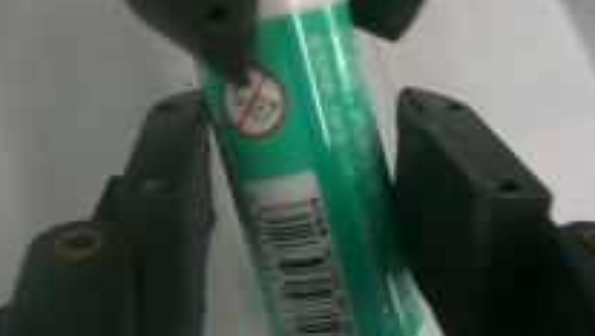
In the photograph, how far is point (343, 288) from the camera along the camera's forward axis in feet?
0.270

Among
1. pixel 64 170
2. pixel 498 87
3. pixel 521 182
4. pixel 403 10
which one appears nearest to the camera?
pixel 521 182

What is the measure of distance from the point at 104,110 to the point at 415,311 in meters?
0.089

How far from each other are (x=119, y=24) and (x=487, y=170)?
0.350 ft

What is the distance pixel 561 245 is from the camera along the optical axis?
0.230 feet

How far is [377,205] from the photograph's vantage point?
0.272 feet

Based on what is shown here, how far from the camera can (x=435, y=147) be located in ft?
0.266

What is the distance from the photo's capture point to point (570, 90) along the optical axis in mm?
196

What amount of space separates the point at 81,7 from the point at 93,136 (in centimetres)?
3.3

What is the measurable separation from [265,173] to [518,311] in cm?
3.4

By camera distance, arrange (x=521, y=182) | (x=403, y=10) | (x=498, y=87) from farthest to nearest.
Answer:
(x=498, y=87) → (x=403, y=10) → (x=521, y=182)

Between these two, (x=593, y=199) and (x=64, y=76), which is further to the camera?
(x=593, y=199)

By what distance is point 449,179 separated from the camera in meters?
0.078

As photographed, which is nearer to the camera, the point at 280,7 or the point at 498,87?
the point at 280,7

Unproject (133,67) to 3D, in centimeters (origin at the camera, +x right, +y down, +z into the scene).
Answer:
(-4.0, -2.5, 14.9)

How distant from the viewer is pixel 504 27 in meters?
0.193

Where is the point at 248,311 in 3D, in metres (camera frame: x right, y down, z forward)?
(-0.012, 0.033, 0.147)

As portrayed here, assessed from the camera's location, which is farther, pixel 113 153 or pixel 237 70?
pixel 113 153

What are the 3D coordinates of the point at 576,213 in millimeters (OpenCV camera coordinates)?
(79, 13, 187)

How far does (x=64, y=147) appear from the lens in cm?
14.0

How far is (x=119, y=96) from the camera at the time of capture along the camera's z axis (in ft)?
0.480

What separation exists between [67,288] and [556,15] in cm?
18.7
